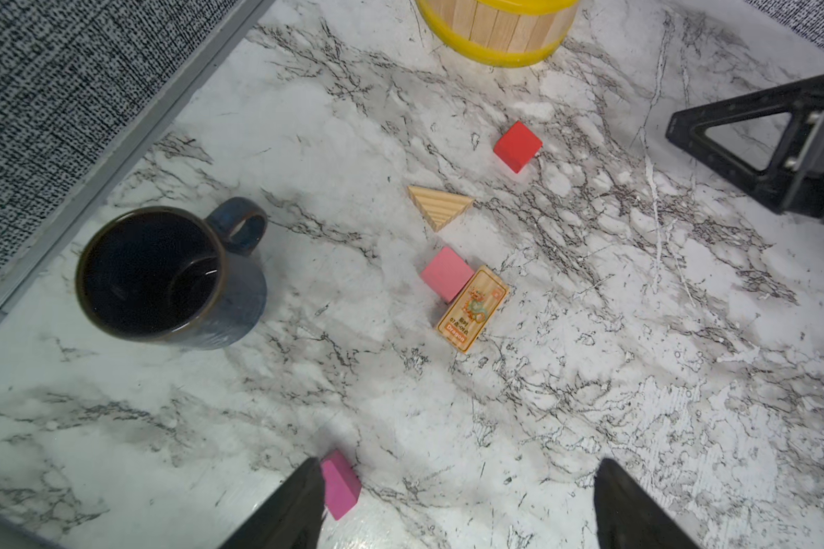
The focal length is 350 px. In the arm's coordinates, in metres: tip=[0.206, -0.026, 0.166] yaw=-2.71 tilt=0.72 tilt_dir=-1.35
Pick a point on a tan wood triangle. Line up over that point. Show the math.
Tan wood triangle: at (440, 206)
Where the gripper would land: (411, 411)
Offset right in the picture ≈ 0.018 m
Offset up in the picture ≈ 0.145 m
Picture right, in the arm's axes = (cos(yaw), sin(yaw)) = (cos(-2.71), sin(-2.71)) = (-0.908, -0.418)
Picture up, in the arm's axes = (-sin(yaw), cos(yaw)) = (0.418, -0.908)
Move = offset right * picture right + offset up * picture up = 0.018 * (-0.908, -0.418) + 0.145 * (0.418, -0.908) = (0.044, -0.139) m
New position = tip + move = (0.206, -0.026) + (0.044, -0.139) = (0.250, -0.165) m
Distance to move = sqrt(0.044^2 + (-0.139)^2) = 0.146 m
Lined up before moving (within 0.02 m)? 0.146 >= 0.02, so no
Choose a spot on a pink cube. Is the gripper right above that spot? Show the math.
Pink cube: at (448, 273)
Where the gripper would land: (411, 411)
Offset right in the picture ≈ 0.024 m
Offset up in the picture ≈ 0.093 m
Picture right, in the arm's axes = (cos(yaw), sin(yaw)) = (cos(-2.71), sin(-2.71)) = (-0.908, -0.418)
Picture up, in the arm's axes = (-sin(yaw), cos(yaw)) = (0.418, -0.908)
Move = offset right * picture right + offset up * picture up = 0.024 * (-0.908, -0.418) + 0.093 * (0.418, -0.908) = (0.017, -0.094) m
New position = tip + move = (0.206, -0.026) + (0.017, -0.094) = (0.223, -0.120) m
Distance to move = sqrt(0.017^2 + (-0.094)^2) = 0.096 m
Lined up (within 0.02 m)? 0.096 >= 0.02, so no
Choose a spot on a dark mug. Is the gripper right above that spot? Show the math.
Dark mug: at (169, 279)
Where the gripper would land: (411, 411)
Offset right in the picture ≈ -0.155 m
Offset up in the picture ≈ 0.079 m
Picture right, in the arm's axes = (cos(yaw), sin(yaw)) = (cos(-2.71), sin(-2.71)) = (-0.908, -0.418)
Picture up, in the arm's axes = (-sin(yaw), cos(yaw)) = (0.418, -0.908)
Move = offset right * picture right + offset up * picture up = -0.155 * (-0.908, -0.418) + 0.079 * (0.418, -0.908) = (0.174, -0.007) m
New position = tip + move = (0.206, -0.026) + (0.174, -0.007) = (0.380, -0.033) m
Distance to move = sqrt(0.174^2 + (-0.007)^2) = 0.174 m
Lined up (within 0.02 m)? 0.174 >= 0.02, so no
